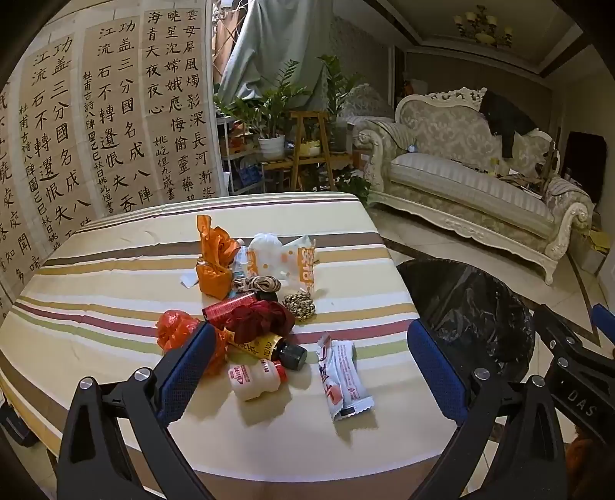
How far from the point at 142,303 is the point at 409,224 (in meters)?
1.685

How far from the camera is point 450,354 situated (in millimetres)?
74

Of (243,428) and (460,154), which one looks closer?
(243,428)

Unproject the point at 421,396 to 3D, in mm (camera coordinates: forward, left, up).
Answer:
(143, -85, -106)

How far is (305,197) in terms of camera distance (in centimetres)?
44.5

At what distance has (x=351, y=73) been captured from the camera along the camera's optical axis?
8.795ft

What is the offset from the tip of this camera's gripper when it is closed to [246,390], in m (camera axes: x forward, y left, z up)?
(0.008, 0.043, -0.055)

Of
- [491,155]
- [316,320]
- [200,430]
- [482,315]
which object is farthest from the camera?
[491,155]

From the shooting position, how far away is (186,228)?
1.186 ft

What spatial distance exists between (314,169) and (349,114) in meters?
1.880

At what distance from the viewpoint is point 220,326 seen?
18.9 centimetres

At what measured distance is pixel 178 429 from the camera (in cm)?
12.1

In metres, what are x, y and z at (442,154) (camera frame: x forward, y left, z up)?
(1.649, -1.129, 0.889)

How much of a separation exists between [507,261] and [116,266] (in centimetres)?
193.7

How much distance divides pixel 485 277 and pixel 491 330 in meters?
0.102

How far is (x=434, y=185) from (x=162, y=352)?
159.0 cm

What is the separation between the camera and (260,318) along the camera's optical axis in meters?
0.162

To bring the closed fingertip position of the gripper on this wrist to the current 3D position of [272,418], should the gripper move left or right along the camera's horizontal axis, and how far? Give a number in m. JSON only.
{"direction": "left", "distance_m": 0.027}

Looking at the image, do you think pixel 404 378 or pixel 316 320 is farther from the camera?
pixel 316 320

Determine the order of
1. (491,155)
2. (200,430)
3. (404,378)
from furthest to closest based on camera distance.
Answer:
(491,155) → (404,378) → (200,430)

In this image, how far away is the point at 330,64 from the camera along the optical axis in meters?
0.935

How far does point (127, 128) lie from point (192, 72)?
383 mm

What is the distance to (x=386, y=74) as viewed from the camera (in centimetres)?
334.9

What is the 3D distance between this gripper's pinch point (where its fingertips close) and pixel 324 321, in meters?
0.084

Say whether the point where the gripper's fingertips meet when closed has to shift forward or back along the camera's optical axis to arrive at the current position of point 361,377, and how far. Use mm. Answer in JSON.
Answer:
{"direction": "forward", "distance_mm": 32}

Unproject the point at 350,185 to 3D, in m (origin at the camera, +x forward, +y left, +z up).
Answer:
(1.512, -0.267, 0.489)
